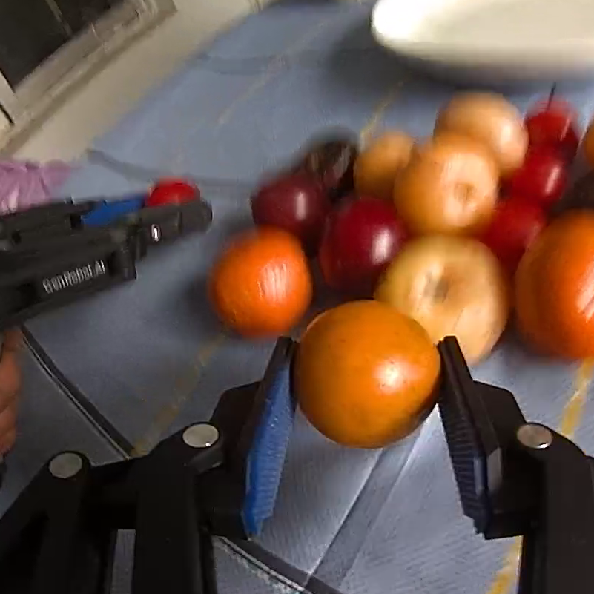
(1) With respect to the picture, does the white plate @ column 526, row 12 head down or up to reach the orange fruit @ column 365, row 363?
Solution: down
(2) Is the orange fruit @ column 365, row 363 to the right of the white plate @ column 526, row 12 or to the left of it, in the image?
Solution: left
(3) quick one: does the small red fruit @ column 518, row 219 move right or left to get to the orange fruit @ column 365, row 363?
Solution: left
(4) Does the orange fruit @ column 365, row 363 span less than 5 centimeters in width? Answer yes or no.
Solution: yes
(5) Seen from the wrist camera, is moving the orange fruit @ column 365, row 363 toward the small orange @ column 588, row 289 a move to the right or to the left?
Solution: right
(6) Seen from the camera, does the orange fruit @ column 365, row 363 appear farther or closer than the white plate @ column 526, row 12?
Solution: closer
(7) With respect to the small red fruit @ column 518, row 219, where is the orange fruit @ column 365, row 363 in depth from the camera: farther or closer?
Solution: closer
